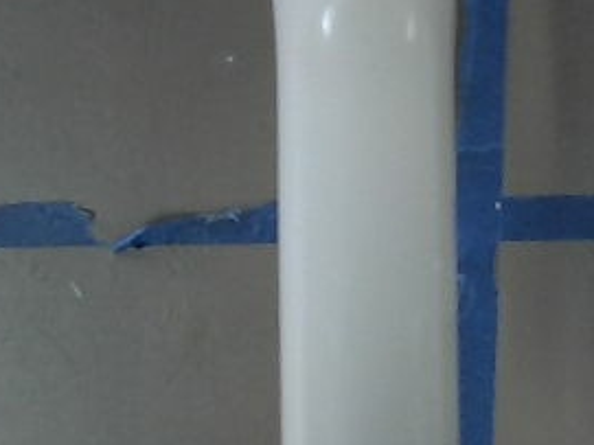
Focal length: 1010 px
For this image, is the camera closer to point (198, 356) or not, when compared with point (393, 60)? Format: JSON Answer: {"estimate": false}
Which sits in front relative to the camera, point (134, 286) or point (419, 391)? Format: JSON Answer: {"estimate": "point (419, 391)"}
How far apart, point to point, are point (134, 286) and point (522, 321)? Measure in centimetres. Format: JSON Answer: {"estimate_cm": 8.6}
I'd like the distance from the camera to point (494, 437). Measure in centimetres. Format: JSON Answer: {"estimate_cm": 22.8}
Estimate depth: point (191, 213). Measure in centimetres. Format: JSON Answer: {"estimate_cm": 22.0}
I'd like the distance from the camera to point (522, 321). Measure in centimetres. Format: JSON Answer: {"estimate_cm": 22.1}
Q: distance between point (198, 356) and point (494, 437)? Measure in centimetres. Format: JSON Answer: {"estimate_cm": 6.9}
